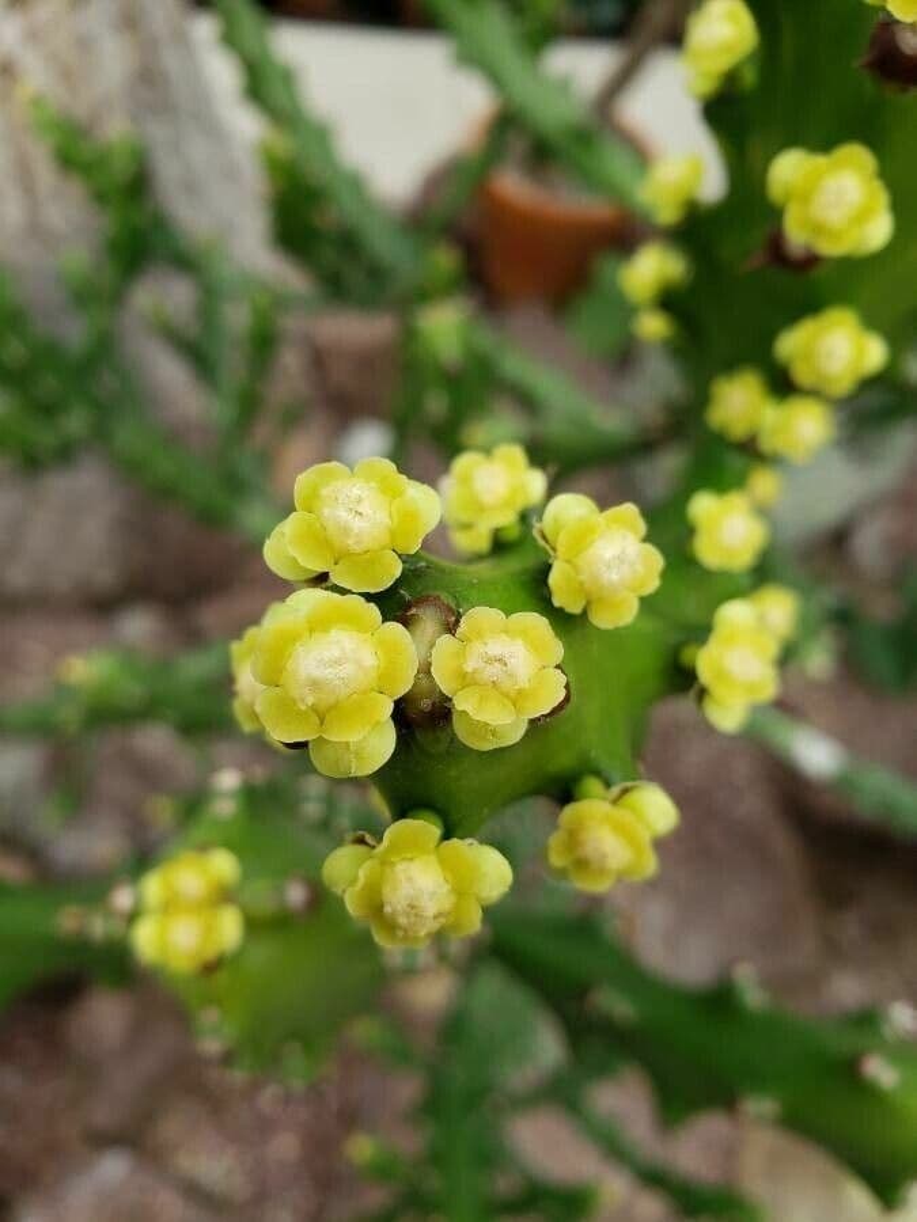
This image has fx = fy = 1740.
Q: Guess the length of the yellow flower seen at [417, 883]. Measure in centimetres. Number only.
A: 1.6
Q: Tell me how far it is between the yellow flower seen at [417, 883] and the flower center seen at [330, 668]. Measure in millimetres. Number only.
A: 21
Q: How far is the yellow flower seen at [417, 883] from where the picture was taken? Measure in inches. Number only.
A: 5.7
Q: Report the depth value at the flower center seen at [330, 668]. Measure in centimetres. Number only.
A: 13.9
